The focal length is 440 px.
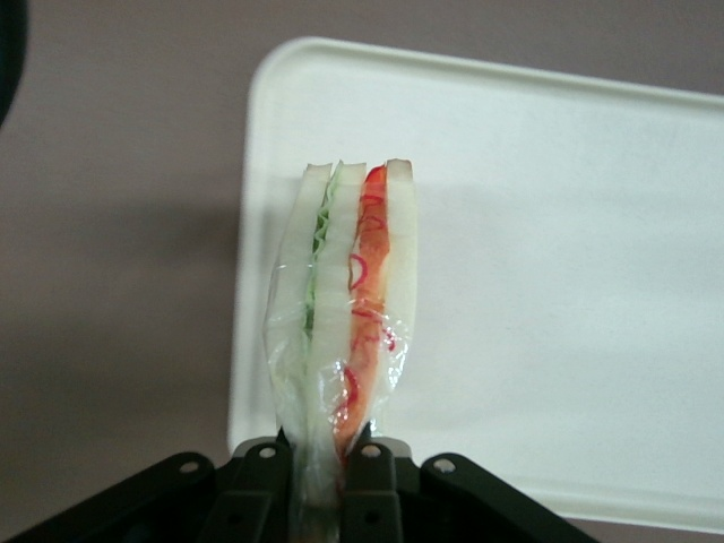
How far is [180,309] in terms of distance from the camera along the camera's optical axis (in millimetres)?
272

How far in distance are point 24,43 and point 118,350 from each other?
0.179 meters

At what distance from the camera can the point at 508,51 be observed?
237 millimetres

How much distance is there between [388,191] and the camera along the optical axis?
0.166 meters

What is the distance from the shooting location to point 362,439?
4.96 inches

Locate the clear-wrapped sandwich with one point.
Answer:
(345, 304)

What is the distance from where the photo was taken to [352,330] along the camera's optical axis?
0.142 metres

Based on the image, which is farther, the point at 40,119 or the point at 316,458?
the point at 40,119

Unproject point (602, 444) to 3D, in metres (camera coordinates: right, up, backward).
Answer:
(0.159, -0.112, -0.293)

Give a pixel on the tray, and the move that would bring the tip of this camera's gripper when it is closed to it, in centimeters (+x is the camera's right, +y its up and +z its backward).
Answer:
(567, 250), offset (13.3, 6.9, -9.9)

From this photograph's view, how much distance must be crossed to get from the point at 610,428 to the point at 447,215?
18.1 centimetres

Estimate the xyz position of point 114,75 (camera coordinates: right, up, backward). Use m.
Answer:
(-0.138, 0.111, -0.240)

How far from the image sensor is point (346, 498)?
0.301 feet

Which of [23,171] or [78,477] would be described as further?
[78,477]

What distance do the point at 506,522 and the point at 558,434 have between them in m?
0.231

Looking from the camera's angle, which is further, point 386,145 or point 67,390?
point 67,390

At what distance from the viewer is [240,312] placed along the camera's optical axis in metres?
0.271

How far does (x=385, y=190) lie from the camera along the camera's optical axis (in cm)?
16.6

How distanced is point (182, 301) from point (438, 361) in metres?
0.164
